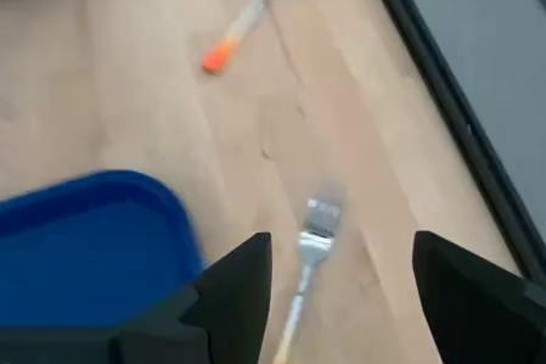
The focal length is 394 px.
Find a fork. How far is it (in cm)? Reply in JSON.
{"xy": [308, 262], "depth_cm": 30.8}
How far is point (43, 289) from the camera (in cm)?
29.1
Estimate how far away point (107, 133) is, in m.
0.338
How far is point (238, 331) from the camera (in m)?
0.073
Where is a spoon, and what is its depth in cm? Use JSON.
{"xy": [253, 13], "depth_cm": 38.8}
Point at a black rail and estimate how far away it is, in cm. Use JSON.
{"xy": [461, 129], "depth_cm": 33.9}
